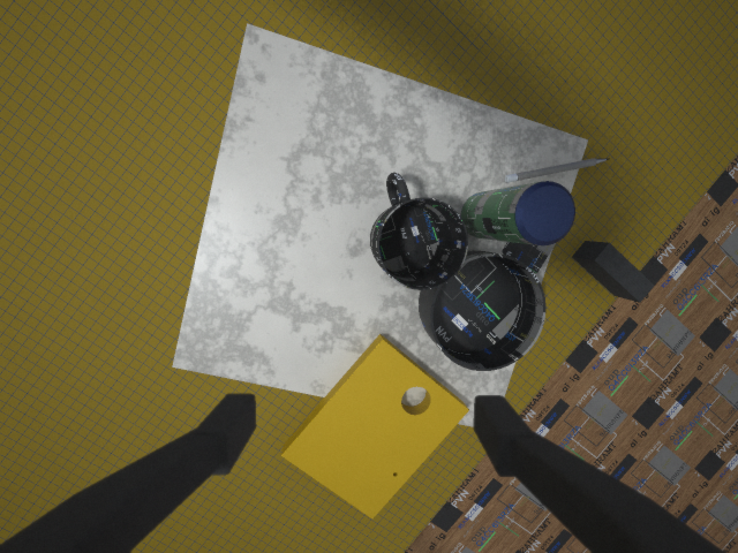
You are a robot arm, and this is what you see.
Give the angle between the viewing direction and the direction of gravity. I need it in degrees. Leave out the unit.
11
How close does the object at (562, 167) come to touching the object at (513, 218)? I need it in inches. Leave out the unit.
0.8
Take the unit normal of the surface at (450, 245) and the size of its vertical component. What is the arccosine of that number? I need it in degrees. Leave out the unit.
88
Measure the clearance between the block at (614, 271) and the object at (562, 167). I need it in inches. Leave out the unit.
3.4
